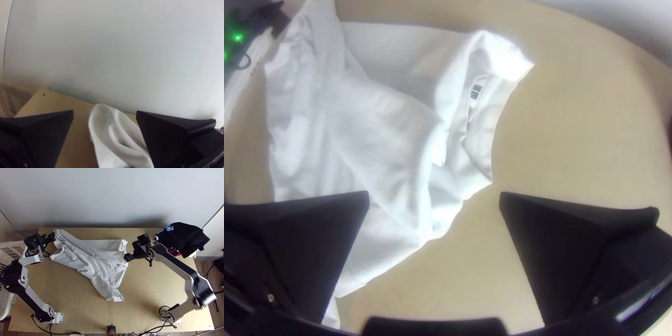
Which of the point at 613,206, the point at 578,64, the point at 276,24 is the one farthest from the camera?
the point at 276,24

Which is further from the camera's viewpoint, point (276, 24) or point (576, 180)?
point (276, 24)

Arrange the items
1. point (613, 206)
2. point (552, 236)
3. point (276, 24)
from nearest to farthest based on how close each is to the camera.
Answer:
point (552, 236) → point (613, 206) → point (276, 24)

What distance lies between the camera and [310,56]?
0.976 ft

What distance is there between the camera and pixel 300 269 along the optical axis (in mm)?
52

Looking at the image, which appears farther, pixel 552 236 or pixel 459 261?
pixel 459 261

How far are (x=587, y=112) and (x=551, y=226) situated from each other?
0.645 ft

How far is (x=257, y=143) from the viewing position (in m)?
0.315

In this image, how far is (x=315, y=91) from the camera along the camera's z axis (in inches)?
11.06

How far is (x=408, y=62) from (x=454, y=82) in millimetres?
108

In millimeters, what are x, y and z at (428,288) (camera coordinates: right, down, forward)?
(-19, 128, 199)

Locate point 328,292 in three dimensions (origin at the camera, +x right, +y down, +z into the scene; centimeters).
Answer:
(-4.8, 5.4, 6.8)

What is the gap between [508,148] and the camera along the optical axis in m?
0.212

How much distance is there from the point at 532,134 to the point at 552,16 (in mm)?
202

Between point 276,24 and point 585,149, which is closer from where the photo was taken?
point 585,149

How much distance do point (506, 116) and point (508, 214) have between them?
14.6 centimetres

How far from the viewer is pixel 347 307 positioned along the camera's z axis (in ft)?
0.688

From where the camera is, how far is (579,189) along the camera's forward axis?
0.188m

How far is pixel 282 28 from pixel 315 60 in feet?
1.400

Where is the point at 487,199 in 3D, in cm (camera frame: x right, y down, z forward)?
(3.9, 3.1, 20.6)

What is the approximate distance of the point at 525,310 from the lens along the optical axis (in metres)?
0.174

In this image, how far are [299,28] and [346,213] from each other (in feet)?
1.695

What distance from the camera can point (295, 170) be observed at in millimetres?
258
